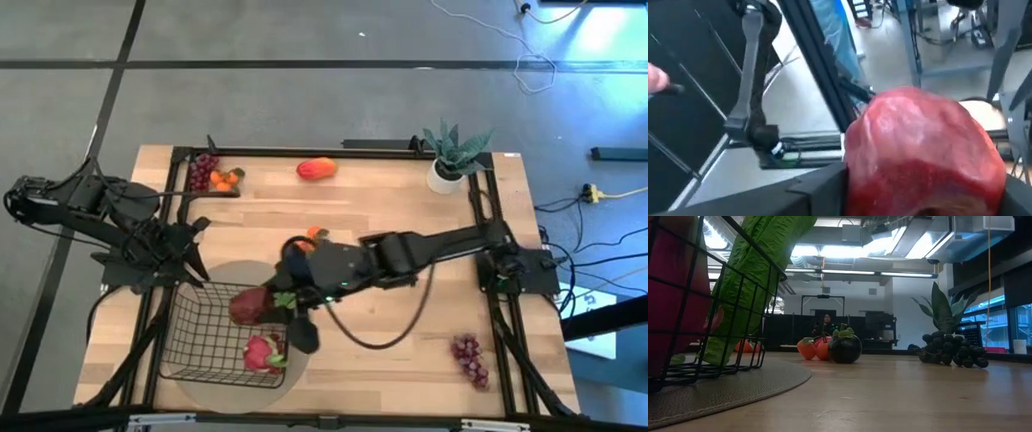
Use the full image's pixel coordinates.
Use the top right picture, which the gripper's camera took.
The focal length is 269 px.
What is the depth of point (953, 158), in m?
0.077
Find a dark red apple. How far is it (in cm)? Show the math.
Pixel: (922, 180)
Endpoints: (849, 177), (1005, 179)
Size in pixels = sqrt((1005 - 849)^2 + (179 - 177)^2) = 156 px
Physical size ≈ 4.8 cm
Distance = focal length * physical size / size in pixels = 269 * 4.8 / 156 = 8.3 cm
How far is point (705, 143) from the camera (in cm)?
223.0
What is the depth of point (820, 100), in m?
2.444
